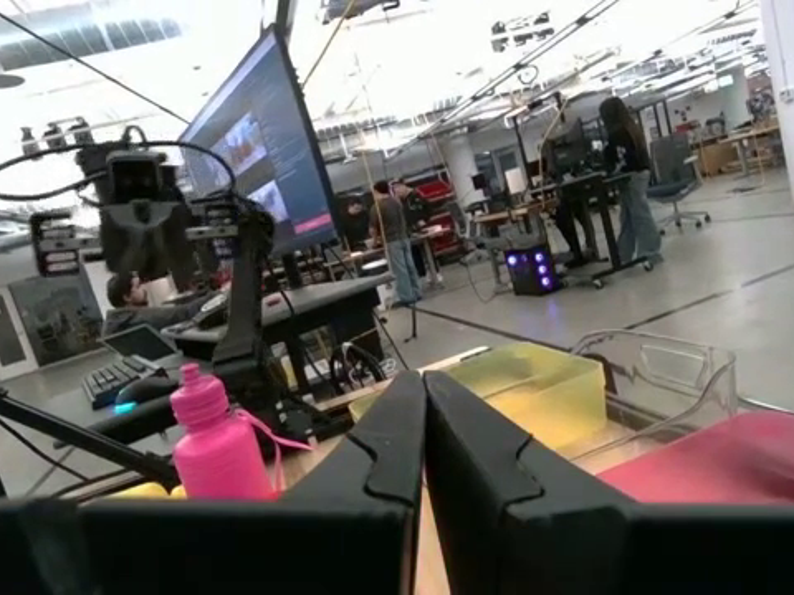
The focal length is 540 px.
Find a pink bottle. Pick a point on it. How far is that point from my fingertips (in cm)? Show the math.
Where the fingertips would meet: pixel (422, 390), depth ≈ 10.9 cm
Pink bottle: pixel (222, 468), depth ≈ 43.4 cm
Forward = object depth - fingertip depth = 43.4 - 10.9 = 32.5 cm
Right of the fingertips ≈ -13.1 cm
Down from the fingertips ≈ 11.9 cm
Total distance = √(forward² + right² + down²) = √(32.5² + (-13.1)² + 11.9²) = 37.0 cm
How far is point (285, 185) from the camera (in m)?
1.171
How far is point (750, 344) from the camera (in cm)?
276.0
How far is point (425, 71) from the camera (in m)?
5.306
